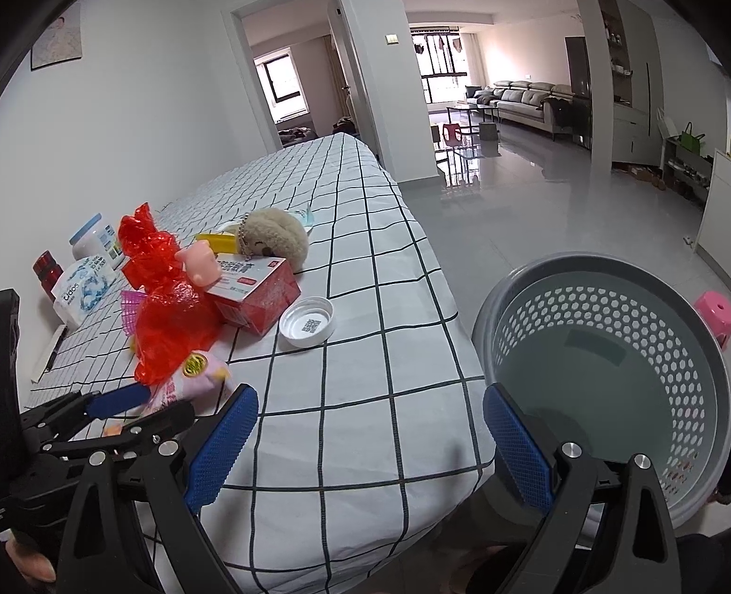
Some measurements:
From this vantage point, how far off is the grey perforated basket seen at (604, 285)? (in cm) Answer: 22.6 cm
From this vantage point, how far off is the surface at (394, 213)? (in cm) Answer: 31.0 cm
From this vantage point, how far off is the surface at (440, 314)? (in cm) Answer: 18.1 cm
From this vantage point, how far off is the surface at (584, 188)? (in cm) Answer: 182.1 cm
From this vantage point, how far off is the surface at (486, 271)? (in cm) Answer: 131.6 cm
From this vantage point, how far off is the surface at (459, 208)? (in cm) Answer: 185.1 cm
